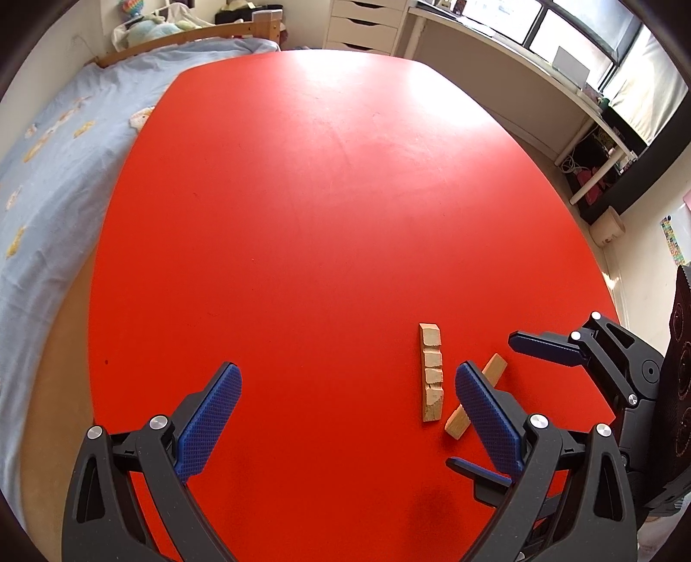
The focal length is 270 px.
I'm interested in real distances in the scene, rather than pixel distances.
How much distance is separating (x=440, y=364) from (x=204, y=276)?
154mm

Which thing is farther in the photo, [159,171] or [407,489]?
[159,171]

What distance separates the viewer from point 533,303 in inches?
7.30

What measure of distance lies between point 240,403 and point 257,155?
0.195 meters

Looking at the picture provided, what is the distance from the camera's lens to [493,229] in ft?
0.686

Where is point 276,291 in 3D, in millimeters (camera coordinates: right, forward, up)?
(-43, 154, 1)

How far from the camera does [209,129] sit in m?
0.209

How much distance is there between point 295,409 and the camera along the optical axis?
130 millimetres

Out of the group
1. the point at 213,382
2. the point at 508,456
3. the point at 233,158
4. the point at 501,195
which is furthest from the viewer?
the point at 501,195

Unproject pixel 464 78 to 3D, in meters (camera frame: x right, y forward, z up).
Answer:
(0.763, 1.197, 1.415)

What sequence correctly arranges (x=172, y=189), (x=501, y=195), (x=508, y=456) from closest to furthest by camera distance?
(x=508, y=456), (x=172, y=189), (x=501, y=195)

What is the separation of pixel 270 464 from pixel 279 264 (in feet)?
0.387

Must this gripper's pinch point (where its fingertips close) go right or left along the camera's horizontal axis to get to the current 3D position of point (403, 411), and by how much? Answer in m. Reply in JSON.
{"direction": "right", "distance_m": 0.031}

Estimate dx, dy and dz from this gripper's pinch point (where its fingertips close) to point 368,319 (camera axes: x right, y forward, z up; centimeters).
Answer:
(1.2, 2.6, 1.9)

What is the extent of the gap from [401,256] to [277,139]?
16.0 cm

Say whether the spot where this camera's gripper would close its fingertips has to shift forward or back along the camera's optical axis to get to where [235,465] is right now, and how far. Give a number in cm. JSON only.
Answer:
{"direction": "back", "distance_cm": 2.0}

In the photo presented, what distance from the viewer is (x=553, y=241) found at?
0.742 ft

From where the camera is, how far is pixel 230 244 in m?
0.162

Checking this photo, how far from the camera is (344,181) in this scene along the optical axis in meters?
0.200

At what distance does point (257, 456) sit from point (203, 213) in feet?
0.539

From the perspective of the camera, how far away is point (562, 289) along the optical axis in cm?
20.0

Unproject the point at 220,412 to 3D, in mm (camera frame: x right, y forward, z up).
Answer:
(-50, 86, -46)

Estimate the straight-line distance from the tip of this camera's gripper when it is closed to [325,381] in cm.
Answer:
2.0

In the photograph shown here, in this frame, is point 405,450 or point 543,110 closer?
point 405,450

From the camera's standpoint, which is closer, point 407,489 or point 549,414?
point 407,489

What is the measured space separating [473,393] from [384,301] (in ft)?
0.276

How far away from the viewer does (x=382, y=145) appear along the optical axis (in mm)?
230
